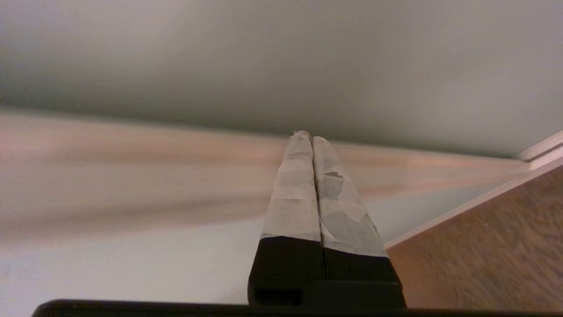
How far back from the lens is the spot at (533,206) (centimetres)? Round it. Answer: About 66 cm.
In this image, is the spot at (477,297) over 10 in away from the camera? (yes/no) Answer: yes
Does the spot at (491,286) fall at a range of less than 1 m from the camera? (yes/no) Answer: yes
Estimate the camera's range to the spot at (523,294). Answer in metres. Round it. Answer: It's 0.66 m away.
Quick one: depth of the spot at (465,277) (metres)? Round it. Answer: It's about 0.75 m away.
